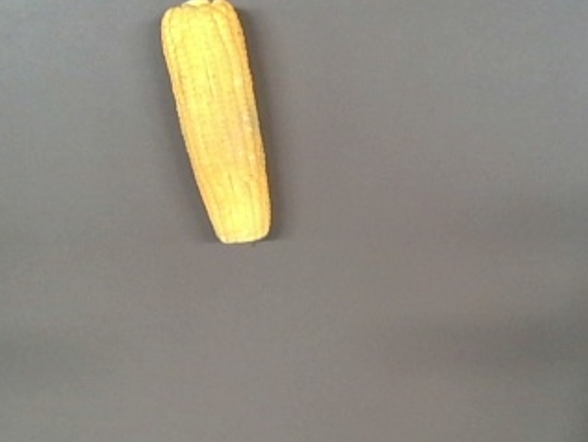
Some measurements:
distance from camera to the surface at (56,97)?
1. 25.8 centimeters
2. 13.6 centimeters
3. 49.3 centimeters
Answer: 3
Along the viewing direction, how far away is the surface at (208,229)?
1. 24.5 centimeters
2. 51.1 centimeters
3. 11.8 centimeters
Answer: 2
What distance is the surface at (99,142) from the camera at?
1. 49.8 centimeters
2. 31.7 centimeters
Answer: 1
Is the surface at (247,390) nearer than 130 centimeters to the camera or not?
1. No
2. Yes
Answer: 2
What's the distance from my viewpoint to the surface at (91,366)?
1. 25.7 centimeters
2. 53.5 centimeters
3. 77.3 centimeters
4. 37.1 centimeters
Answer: 2
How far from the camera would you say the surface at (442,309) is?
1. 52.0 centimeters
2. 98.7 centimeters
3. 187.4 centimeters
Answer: 1
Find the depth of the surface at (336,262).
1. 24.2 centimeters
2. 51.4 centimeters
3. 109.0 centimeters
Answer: 2
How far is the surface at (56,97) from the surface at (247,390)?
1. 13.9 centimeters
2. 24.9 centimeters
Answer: 2
